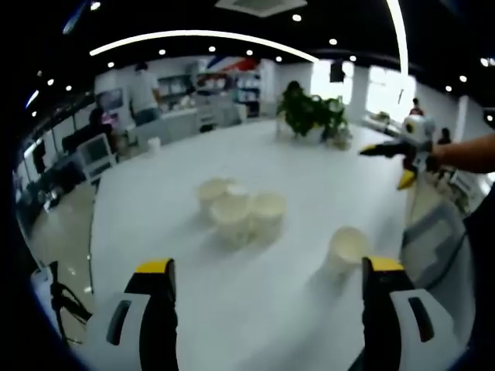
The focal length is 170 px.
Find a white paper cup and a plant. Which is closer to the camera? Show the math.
White paper cup: at (268, 206), depth ≈ 30.4 cm
Plant: at (306, 112), depth ≈ 70.7 cm
Compare the depths: 30.4 < 70.7
Answer: white paper cup
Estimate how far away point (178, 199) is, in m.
0.444
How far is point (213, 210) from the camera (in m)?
0.289
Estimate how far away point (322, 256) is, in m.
0.296
